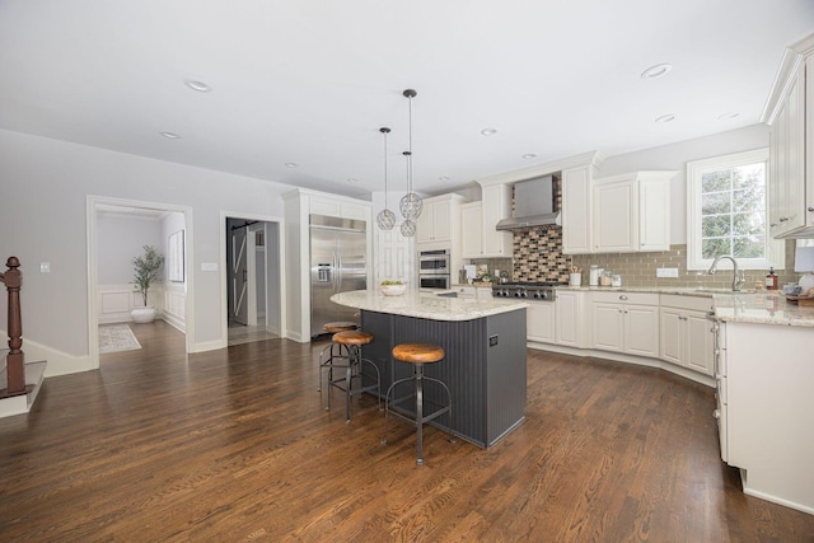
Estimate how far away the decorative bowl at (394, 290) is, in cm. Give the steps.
Endpoints: (380, 291), (406, 290)
Physical size ≈ 24.1 cm
Size in the image = √((406 − 380)² + (291 − 290)²) = 26 px
Focal length ≈ 350 px
Depth = focal length × physical size / size in the image = 350 × 24.1 / 26 = 324.4 cm
